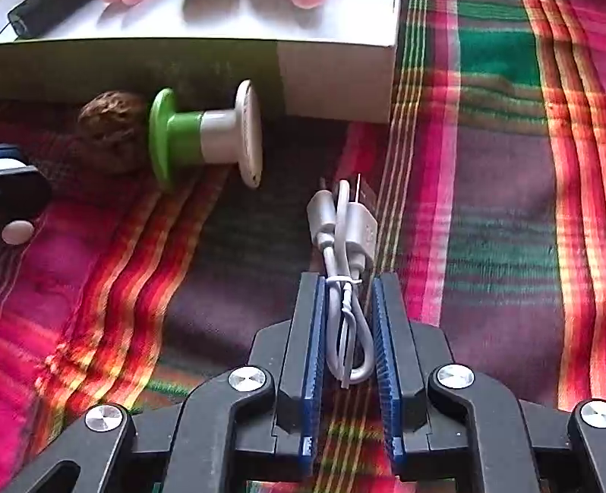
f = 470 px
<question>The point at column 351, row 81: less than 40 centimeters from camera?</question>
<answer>Yes.</answer>
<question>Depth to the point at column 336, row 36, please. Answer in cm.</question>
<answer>Estimated at 18.9 centimeters.</answer>
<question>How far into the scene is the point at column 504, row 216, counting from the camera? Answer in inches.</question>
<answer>About 5.5 inches from the camera.</answer>
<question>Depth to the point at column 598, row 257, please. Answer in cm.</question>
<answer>It's about 12.8 centimeters away.</answer>
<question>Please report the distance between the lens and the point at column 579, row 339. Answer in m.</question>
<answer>0.116 meters or so.</answer>
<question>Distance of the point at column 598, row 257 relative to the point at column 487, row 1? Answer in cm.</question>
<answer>They're about 14.8 centimeters apart.</answer>
